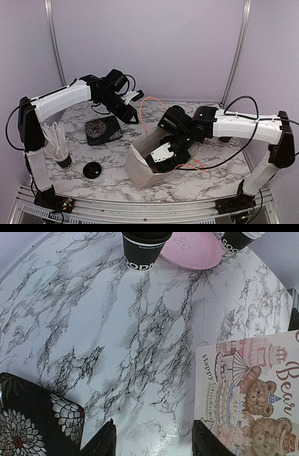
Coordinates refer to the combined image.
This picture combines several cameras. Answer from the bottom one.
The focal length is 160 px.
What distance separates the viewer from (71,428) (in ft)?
0.743

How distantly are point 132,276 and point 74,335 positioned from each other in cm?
16.6

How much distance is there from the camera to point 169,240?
33.1 centimetres

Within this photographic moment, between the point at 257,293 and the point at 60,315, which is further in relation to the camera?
the point at 257,293

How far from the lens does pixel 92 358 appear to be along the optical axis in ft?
0.871

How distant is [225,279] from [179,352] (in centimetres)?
23.5

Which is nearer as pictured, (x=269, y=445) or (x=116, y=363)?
(x=269, y=445)

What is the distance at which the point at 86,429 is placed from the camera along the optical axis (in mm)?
243

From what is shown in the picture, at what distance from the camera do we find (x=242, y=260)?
383mm

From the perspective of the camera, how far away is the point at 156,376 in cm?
28.2

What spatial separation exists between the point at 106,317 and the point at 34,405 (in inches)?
8.49

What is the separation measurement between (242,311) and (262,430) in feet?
0.979

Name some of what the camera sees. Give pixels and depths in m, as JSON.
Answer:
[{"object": "table", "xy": [116, 325], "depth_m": 0.282}, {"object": "pink plate", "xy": [191, 248], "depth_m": 0.340}]

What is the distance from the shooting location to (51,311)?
26.1 centimetres

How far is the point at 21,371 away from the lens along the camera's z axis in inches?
9.15

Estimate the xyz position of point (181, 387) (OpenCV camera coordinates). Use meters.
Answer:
(0.055, 0.077, 0.287)

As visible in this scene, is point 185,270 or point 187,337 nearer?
point 187,337

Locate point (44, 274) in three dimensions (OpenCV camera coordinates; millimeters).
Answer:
(-236, -159, 267)
